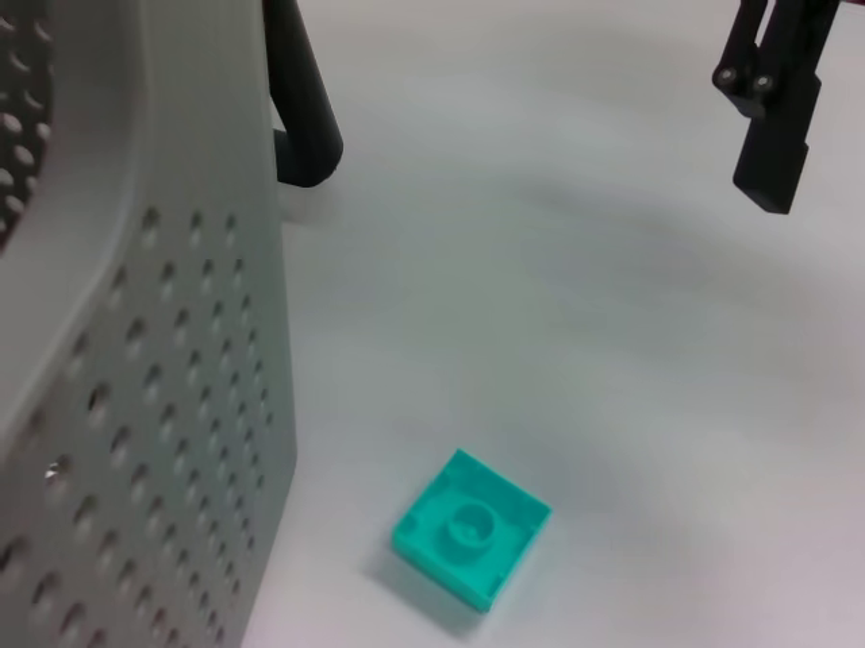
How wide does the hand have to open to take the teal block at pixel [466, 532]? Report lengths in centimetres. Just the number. 3.1
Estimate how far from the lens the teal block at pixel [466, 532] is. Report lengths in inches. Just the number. 8.7
